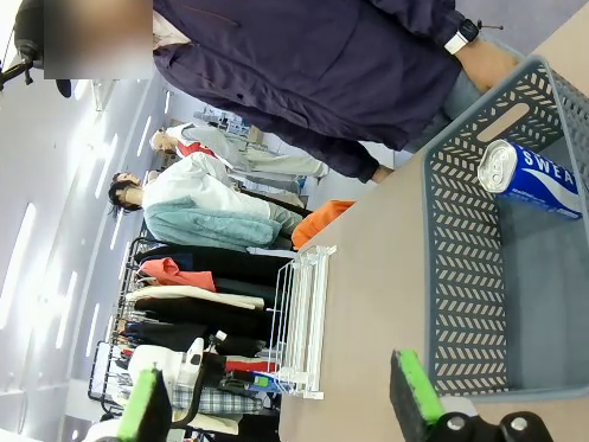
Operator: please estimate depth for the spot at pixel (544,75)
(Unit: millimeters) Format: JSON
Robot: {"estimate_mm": 372}
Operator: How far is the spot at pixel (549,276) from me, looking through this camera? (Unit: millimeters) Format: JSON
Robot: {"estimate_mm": 429}
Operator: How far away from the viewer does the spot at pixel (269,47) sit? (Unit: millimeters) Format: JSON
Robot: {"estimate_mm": 694}
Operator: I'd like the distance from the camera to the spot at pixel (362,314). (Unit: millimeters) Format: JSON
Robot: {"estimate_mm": 876}
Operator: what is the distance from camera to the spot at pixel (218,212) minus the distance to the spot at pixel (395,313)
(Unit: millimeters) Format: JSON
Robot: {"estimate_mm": 1078}
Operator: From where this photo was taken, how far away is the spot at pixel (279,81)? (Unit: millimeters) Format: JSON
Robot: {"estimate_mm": 727}
